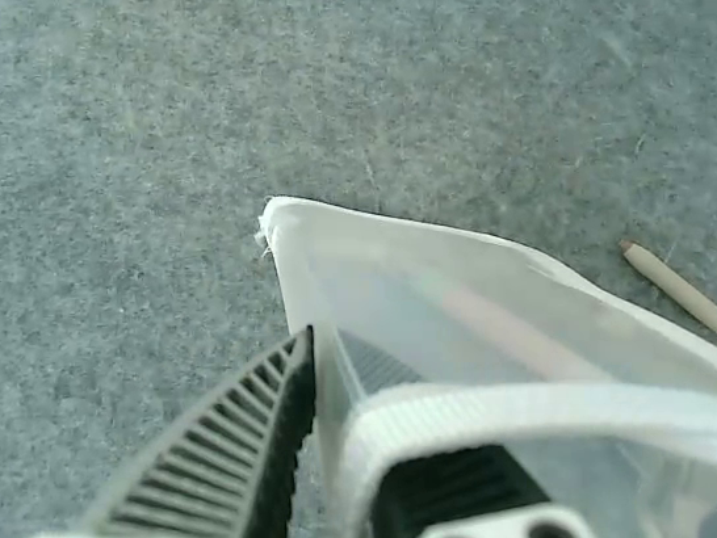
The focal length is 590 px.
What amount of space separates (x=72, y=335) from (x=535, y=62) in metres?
0.26

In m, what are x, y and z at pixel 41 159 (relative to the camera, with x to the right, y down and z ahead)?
(-0.147, -0.051, 0.283)

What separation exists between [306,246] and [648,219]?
16.8 cm

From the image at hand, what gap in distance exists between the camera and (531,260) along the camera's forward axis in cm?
27.8

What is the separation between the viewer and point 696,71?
0.995ft

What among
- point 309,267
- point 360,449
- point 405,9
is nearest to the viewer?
point 360,449

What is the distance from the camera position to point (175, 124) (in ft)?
0.95

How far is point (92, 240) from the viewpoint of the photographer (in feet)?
0.91

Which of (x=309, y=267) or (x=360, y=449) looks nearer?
(x=360, y=449)

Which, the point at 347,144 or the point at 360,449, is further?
the point at 347,144

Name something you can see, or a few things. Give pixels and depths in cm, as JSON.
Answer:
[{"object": "pencil", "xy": [695, 307], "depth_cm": 28.1}]

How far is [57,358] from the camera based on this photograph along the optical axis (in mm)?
266

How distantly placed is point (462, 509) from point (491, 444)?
0.01m

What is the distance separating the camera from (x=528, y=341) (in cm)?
25.4

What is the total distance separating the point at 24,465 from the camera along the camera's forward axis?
10.13 inches

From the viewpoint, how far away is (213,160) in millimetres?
288

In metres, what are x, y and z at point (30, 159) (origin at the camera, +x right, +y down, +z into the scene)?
(-0.152, -0.051, 0.283)

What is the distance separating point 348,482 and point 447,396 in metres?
0.02
